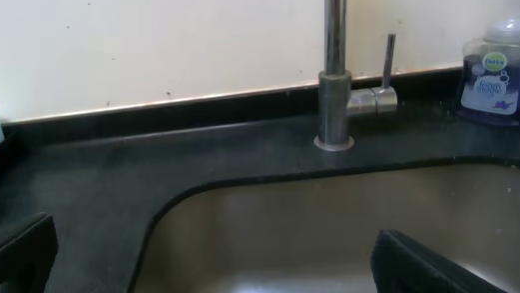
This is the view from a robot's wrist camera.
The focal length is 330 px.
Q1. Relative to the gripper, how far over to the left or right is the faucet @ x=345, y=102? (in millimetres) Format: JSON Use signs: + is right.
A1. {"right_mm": 150}

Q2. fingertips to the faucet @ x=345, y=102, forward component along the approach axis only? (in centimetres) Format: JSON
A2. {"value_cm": 28.5}

